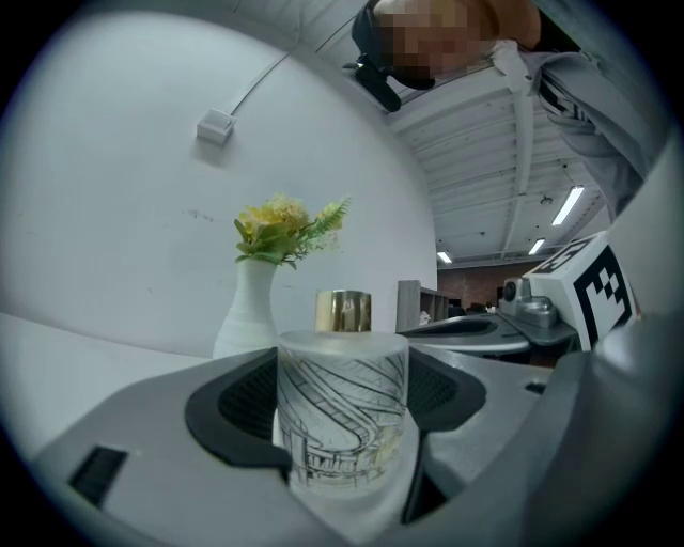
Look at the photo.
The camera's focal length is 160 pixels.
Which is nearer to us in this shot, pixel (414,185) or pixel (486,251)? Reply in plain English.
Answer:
Closer: pixel (414,185)
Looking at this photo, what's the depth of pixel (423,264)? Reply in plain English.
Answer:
I'd estimate 113.7cm.
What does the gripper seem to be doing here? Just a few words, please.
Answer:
Gripping a frosted glass bottle
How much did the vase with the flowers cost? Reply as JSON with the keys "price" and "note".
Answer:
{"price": null, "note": "The photo doesn't show what the vase cost, so I can't tell."}
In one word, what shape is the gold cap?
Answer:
Cylindrical
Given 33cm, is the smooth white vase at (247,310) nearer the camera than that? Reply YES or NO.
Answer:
YES
